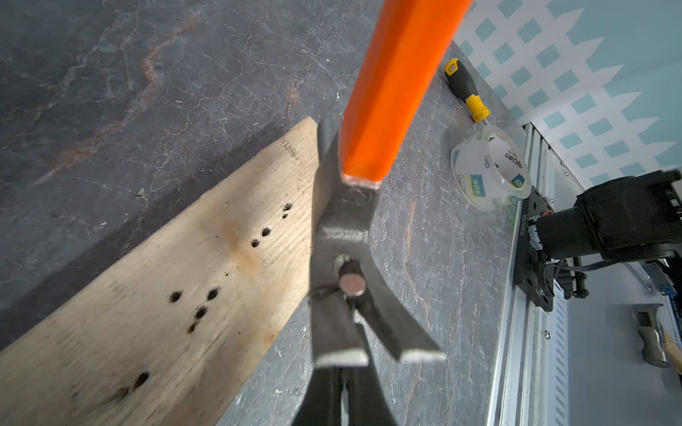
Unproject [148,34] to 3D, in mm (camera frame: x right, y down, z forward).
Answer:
(-156, -128, 189)

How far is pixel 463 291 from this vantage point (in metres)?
0.264

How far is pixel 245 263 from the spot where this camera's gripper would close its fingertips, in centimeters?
6.9

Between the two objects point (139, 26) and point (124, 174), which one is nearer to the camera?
point (124, 174)

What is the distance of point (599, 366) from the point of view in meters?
0.349

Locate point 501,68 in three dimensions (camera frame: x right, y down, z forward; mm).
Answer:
(339, -278, 513)

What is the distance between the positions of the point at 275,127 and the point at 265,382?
18.5 cm

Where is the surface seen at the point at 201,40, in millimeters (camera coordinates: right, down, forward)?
(-126, -137, 209)

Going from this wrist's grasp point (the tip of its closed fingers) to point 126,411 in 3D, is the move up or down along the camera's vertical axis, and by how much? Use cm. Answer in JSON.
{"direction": "down", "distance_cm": 2.6}

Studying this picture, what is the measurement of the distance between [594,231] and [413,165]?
248 mm

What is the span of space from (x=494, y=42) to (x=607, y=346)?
55.1 centimetres

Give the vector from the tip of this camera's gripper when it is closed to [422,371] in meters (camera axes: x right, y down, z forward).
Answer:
(0.068, 0.085, 0.112)

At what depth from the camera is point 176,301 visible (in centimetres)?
11.2

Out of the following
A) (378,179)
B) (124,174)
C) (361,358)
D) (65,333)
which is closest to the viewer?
(361,358)

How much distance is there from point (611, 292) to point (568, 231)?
27.7 cm

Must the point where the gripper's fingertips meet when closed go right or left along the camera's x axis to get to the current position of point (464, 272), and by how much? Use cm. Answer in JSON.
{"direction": "right", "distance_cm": 13.9}

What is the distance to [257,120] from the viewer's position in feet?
0.691

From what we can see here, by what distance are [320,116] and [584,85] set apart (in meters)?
0.549

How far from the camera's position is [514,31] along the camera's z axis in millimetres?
468

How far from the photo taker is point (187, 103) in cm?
18.6

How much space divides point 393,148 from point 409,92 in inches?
0.54

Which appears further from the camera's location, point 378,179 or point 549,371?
point 549,371

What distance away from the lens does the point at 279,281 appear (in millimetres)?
137

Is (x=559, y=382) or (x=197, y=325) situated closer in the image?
(x=197, y=325)

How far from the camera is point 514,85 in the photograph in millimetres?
519

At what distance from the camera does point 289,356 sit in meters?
0.162

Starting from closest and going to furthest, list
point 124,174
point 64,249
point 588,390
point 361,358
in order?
point 361,358 < point 64,249 < point 124,174 < point 588,390
